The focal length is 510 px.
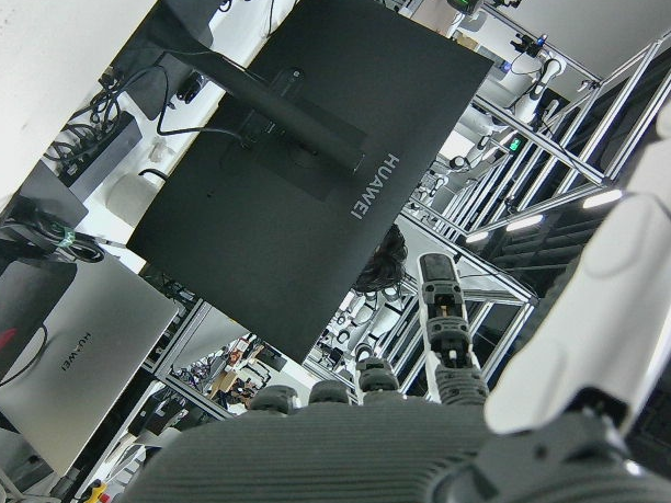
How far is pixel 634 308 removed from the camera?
0.078 meters

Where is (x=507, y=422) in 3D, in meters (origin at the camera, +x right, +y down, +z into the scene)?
(0.028, 0.028, 0.084)

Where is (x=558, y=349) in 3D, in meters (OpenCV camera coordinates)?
(0.035, 0.016, 0.081)

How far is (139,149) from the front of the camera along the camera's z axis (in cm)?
84.3

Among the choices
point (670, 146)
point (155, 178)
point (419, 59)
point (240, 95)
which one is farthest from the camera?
point (155, 178)

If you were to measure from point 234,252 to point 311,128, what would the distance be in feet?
0.677

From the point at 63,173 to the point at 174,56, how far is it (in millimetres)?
219

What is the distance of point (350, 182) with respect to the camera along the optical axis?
0.732 meters

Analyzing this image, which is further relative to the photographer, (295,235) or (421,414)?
(295,235)

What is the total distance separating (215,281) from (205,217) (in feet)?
0.311

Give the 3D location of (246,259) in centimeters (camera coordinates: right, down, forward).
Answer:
(-12.6, 1.1, 72.0)

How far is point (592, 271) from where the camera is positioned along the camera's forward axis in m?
0.082

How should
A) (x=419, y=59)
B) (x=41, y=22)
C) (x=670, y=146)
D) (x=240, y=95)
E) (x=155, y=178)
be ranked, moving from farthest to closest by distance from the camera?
(x=155, y=178) > (x=419, y=59) > (x=240, y=95) > (x=41, y=22) > (x=670, y=146)

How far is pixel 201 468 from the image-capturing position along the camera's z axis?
0.088m

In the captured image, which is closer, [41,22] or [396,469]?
[396,469]

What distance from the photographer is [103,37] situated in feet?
1.625

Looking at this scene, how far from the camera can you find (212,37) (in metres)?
0.811

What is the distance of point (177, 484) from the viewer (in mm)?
87

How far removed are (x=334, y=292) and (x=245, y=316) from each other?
0.423 ft

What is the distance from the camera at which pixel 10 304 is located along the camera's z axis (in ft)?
2.214

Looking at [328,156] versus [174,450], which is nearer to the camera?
[174,450]

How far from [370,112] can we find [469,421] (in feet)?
2.312

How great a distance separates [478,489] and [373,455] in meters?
0.018
